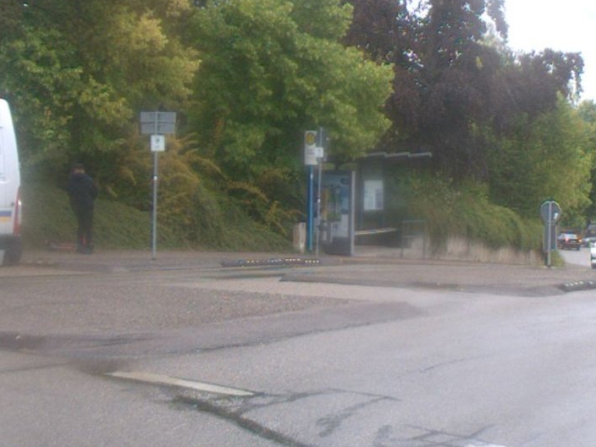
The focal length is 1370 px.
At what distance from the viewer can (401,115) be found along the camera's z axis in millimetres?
45176

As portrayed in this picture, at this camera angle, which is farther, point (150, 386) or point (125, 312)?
point (125, 312)

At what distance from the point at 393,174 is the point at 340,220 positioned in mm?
7434

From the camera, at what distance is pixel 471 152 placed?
47.9m

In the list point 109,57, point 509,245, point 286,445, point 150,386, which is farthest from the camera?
point 509,245

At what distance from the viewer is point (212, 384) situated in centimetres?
983

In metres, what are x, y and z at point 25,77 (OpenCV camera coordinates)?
(-5.90, -3.03, 29.84)

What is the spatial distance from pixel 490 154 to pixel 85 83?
25558mm

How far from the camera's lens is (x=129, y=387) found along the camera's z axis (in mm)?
9606

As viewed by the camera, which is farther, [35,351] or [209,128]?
[209,128]

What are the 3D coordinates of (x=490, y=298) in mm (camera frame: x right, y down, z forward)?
(2614, 973, 18514)

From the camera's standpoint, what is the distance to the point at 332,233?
39.7m

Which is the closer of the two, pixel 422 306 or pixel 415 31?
pixel 422 306

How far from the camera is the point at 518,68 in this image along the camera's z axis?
49594 mm

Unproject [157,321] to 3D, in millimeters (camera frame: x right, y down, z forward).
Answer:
(-1355, 894, 13274)

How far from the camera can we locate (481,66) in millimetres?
45697

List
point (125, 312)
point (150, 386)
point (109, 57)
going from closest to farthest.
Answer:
1. point (150, 386)
2. point (125, 312)
3. point (109, 57)

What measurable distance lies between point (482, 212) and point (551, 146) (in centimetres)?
875

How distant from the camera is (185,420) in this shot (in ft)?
27.5

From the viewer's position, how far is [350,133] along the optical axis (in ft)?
123

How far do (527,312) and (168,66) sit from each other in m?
18.1

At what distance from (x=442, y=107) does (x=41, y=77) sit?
18.4 m

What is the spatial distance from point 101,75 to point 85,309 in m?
19.4
